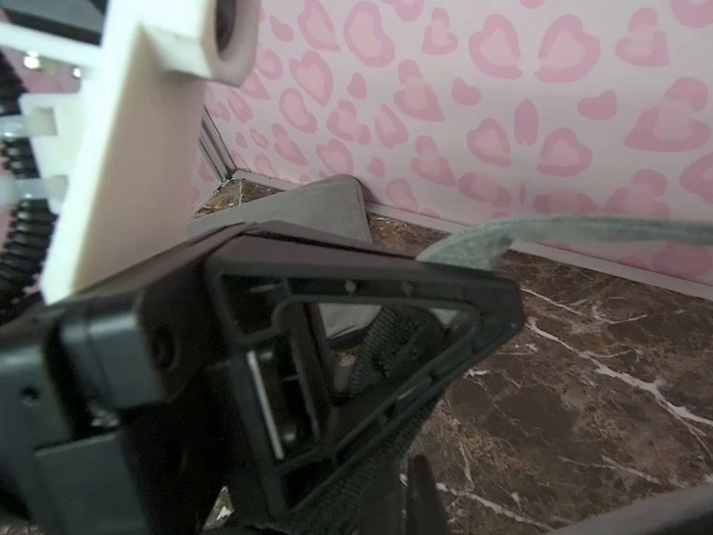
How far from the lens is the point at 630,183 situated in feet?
1.417

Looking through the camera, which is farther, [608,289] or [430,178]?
[430,178]

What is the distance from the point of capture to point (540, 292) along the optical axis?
0.493 meters

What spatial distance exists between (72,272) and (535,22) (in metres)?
0.428

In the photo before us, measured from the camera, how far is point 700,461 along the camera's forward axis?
0.351 metres

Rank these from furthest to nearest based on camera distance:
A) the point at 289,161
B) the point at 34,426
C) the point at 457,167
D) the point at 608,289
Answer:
the point at 289,161
the point at 457,167
the point at 608,289
the point at 34,426

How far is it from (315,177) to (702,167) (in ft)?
1.830

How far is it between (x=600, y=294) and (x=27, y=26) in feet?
1.724

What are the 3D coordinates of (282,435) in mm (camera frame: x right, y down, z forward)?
(-18, 39, 110)

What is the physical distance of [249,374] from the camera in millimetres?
103

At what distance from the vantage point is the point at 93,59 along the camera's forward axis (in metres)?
0.094

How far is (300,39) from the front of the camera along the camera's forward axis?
1.811 ft

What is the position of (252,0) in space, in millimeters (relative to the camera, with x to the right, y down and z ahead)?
(-27, -67, 112)

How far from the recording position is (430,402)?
12.1cm

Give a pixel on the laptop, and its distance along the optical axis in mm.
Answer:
(316, 206), 648 mm

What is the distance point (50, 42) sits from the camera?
0.094m

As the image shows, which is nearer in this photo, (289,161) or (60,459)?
(60,459)

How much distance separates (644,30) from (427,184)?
0.320 metres
